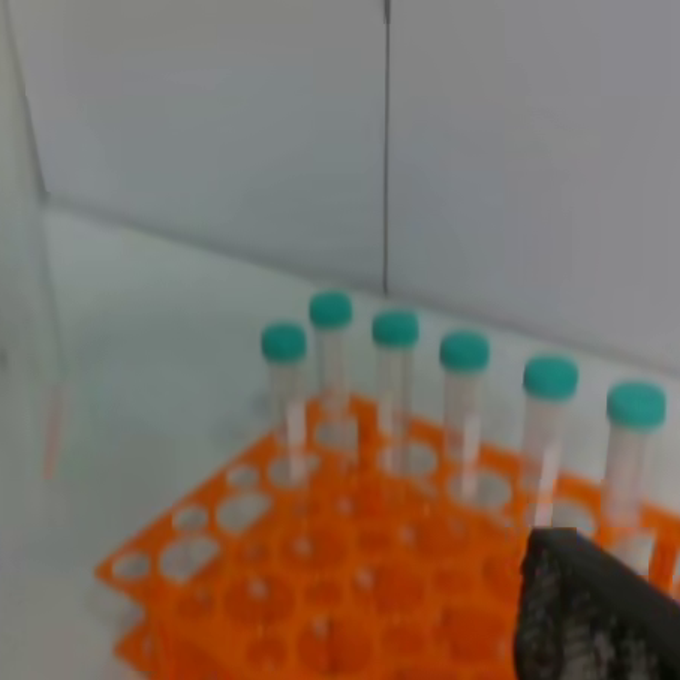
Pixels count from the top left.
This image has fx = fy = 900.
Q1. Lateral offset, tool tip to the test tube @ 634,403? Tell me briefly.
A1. The TCP must translate sideways to align with the test tube @ 634,403, by 6.3 inches right.

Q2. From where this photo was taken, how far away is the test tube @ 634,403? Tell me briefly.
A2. The distance between the lens and the test tube @ 634,403 is 14.0 inches.

